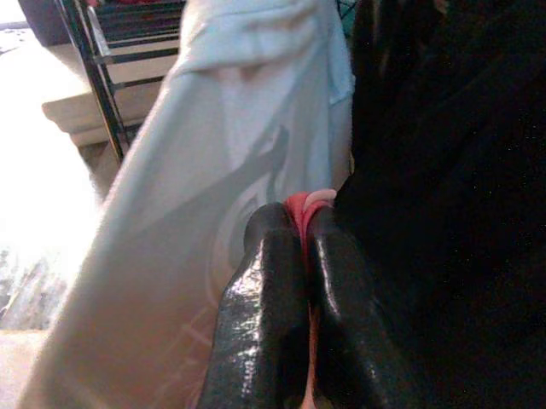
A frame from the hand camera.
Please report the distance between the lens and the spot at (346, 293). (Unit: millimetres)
61

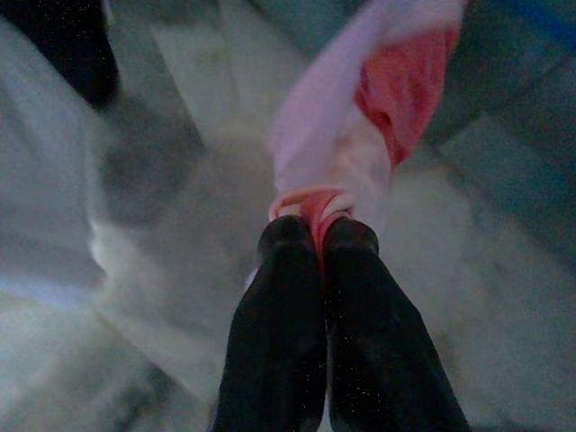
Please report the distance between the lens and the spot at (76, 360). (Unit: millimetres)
590

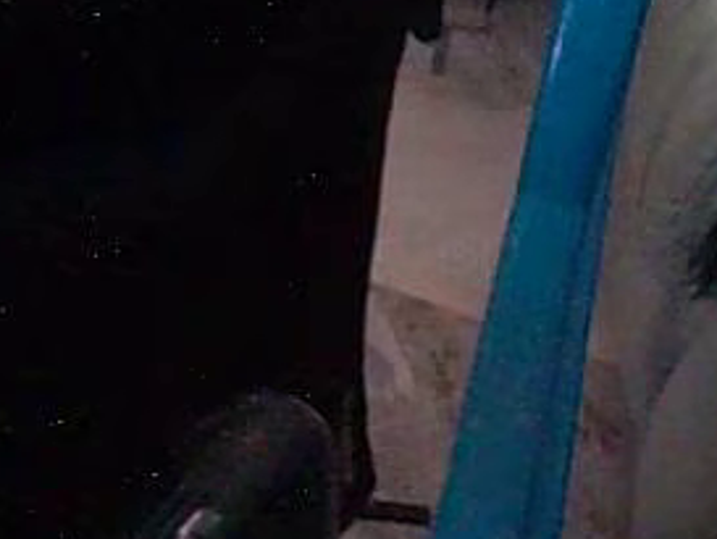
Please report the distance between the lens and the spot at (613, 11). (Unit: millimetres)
112

